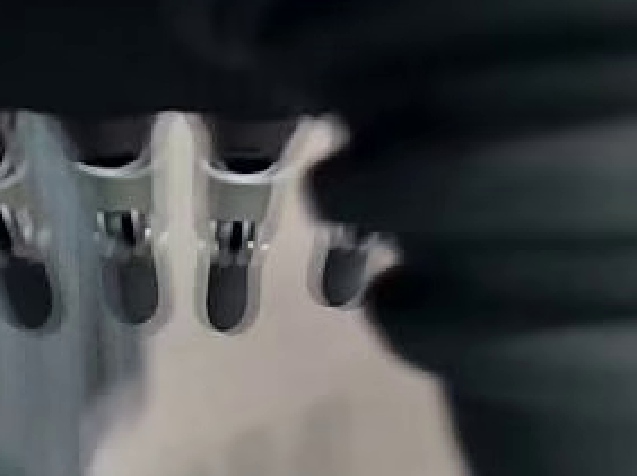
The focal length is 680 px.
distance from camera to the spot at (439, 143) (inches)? It's roughly 2.6 in from the lens.
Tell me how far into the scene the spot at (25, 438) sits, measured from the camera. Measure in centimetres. I'd say 45.5 cm.
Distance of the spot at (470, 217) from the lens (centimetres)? It's 6.6 cm away.
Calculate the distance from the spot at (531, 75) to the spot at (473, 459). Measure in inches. Straight line: 1.8 in.
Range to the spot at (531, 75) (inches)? The depth is 2.4 in.
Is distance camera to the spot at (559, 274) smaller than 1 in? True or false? False.
